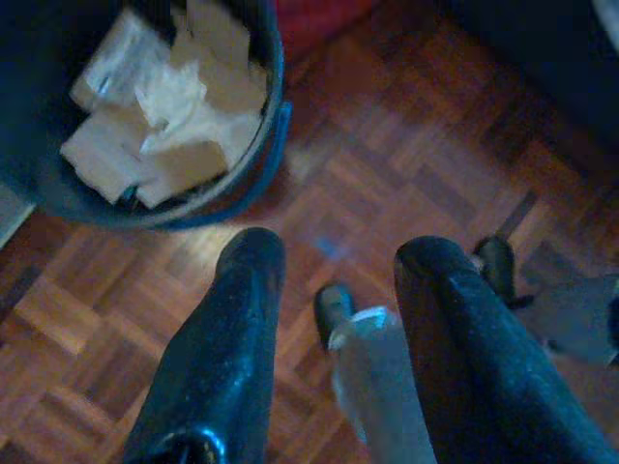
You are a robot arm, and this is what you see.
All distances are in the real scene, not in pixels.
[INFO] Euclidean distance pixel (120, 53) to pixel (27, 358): 21.0in.
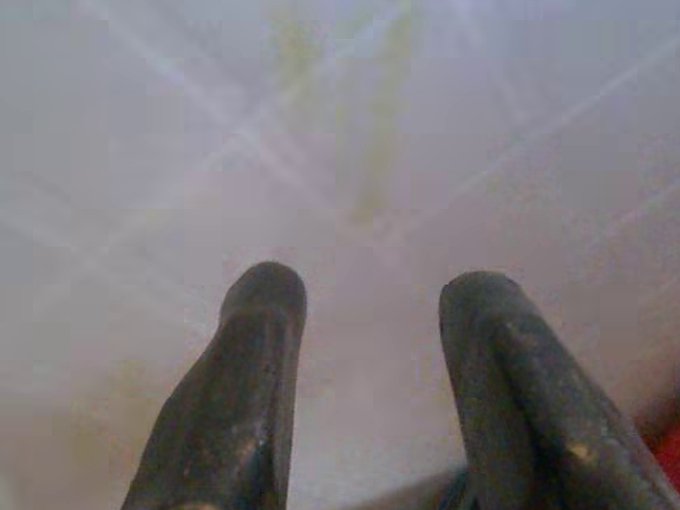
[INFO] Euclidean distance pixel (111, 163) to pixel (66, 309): 4.4in.
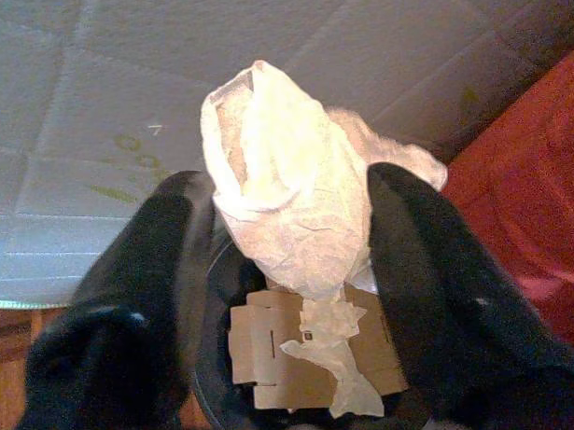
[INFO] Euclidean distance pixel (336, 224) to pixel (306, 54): 5.5in.
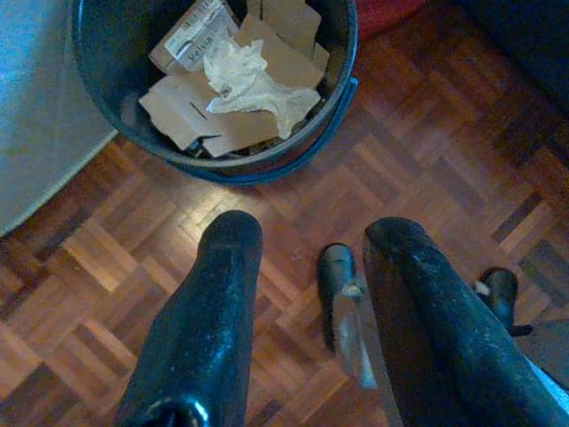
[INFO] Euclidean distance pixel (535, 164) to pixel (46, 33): 31.0in.
